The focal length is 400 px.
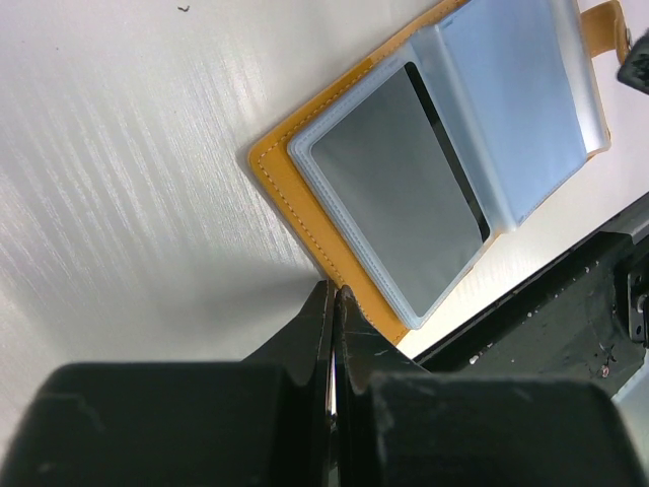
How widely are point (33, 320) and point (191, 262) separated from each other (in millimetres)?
44

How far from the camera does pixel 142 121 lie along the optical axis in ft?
0.363

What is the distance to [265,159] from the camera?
0.416ft

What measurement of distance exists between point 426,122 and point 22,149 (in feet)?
0.414

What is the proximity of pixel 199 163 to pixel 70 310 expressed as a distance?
0.184ft

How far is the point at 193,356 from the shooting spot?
0.132 metres

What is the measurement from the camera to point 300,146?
127mm

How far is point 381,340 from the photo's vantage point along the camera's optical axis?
9.2 centimetres

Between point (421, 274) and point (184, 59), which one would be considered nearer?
point (184, 59)

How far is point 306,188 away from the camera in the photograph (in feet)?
0.444

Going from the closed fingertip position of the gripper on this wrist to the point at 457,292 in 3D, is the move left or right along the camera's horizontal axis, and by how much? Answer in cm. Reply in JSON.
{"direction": "right", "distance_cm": 6.1}

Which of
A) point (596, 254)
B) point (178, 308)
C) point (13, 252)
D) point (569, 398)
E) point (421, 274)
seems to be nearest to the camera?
point (569, 398)

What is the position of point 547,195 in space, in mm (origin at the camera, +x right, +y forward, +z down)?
(102, 184, -23)

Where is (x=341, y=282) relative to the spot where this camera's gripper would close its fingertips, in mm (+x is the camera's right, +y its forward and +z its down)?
(3, 1, -5)

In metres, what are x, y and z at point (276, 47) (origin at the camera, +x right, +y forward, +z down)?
(-0.017, 0.124, -0.062)

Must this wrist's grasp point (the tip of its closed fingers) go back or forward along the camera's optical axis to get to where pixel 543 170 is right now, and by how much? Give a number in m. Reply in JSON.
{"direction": "forward", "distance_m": 0.029}

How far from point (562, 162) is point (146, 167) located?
0.176m

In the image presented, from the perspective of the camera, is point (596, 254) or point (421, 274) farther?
point (596, 254)

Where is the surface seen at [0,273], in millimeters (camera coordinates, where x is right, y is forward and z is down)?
(-86, 102, 8)

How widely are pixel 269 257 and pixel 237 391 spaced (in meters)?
0.107

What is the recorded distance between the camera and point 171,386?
0.108 ft

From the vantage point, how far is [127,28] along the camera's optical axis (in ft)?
0.343

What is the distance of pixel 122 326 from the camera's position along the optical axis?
119mm

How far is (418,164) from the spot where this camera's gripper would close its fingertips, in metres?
0.059

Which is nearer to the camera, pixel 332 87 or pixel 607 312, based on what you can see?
pixel 332 87

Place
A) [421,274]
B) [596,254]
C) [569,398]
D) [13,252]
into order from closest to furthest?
[569,398], [13,252], [421,274], [596,254]

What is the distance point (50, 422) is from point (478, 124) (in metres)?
0.159
